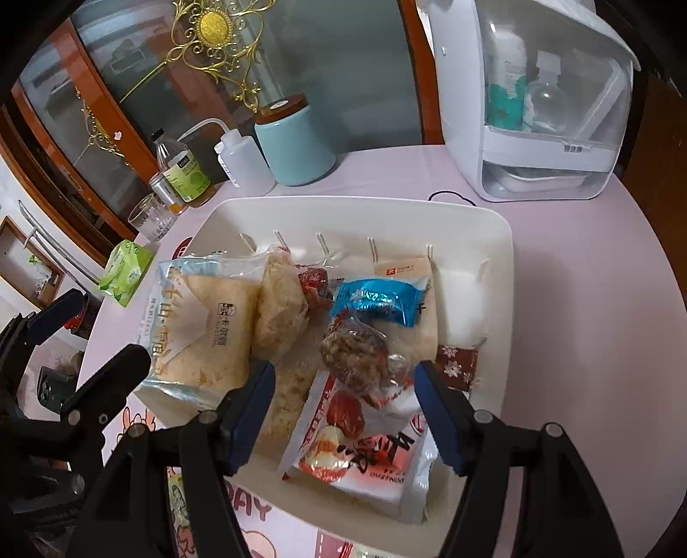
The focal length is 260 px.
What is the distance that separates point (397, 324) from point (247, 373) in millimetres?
131

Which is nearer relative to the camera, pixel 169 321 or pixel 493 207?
pixel 169 321

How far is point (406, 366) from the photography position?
0.190 metres

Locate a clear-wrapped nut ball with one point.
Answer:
(357, 356)

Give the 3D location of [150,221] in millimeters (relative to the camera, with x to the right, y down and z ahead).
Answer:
(-430, -164, 450)

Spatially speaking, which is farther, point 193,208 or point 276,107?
point 193,208

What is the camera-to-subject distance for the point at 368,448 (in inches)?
5.88

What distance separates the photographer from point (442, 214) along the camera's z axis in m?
0.195

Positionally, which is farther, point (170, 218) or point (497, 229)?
point (170, 218)

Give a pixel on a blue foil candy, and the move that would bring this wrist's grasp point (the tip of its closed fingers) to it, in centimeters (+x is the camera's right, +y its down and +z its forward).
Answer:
[378,301], offset (2.7, -3.2, 8.2)

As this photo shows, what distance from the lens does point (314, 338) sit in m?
0.223

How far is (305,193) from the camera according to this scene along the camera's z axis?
380 millimetres

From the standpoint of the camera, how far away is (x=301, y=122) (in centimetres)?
30.5

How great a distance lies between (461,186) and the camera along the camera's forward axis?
30.9cm

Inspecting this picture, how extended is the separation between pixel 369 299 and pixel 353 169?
263 millimetres

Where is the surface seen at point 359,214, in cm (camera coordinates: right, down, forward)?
(1.4, -7.3, 23.0)

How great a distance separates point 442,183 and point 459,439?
33.6 cm

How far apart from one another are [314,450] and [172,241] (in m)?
0.480

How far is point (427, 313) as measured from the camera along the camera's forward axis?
20.7cm
